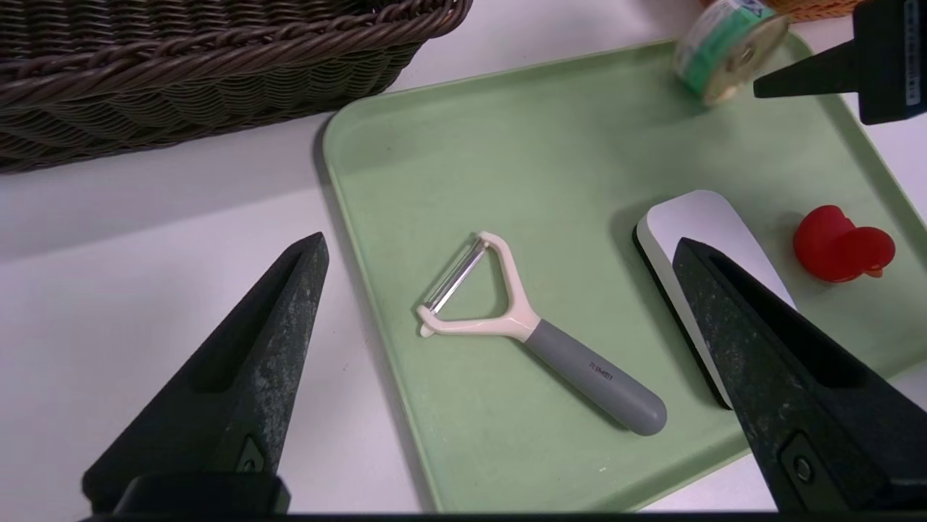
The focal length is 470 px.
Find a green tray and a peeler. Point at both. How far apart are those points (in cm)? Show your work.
Green tray: pixel (532, 154), depth ~ 30.4 cm
Peeler: pixel (606, 385), depth ~ 24.3 cm
Gap in the image plane ~ 13.7 cm
Depth gap = 30.4 - 24.3 = 6.1 cm
Straight-line distance = sqrt(gap in the image plane**2 + depth gap**2) = sqrt(13.7**2 + 6.1**2) = 15.0 cm
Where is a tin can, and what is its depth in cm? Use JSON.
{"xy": [726, 48], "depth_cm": 30.1}
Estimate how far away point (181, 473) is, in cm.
6.2
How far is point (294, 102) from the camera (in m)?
0.261
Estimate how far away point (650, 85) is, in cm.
34.0
